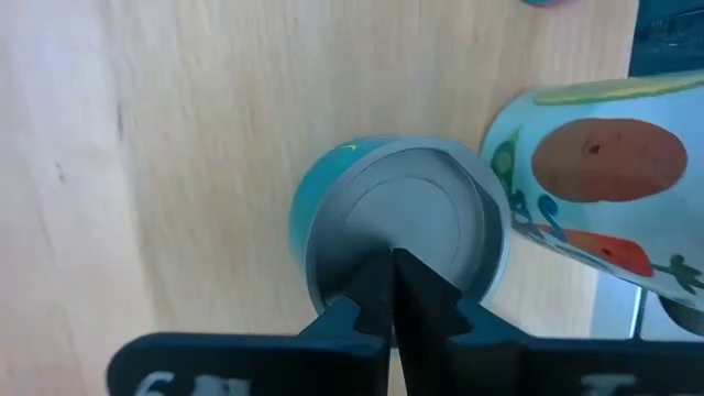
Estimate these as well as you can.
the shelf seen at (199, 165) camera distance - 11.2 centimeters
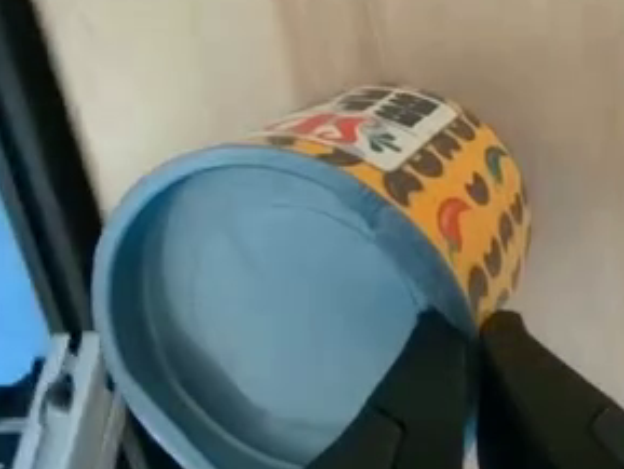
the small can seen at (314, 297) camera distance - 11.3 centimeters
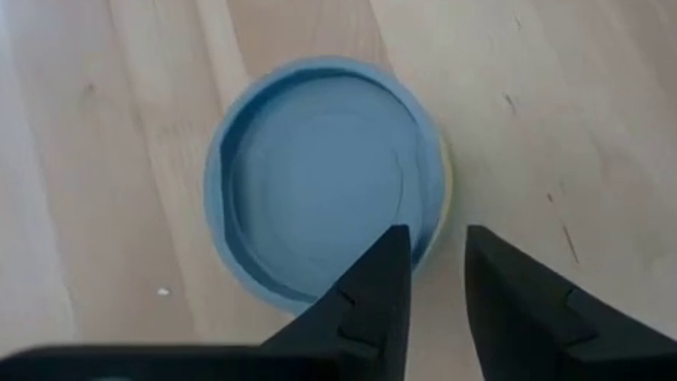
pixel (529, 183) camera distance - 13.2 centimeters
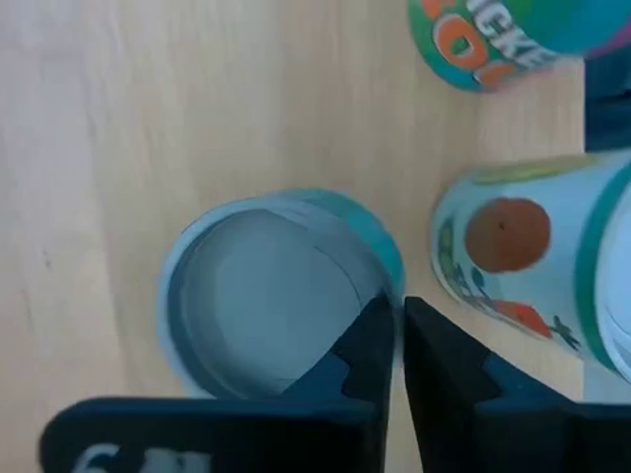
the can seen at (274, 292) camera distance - 12.2 centimeters
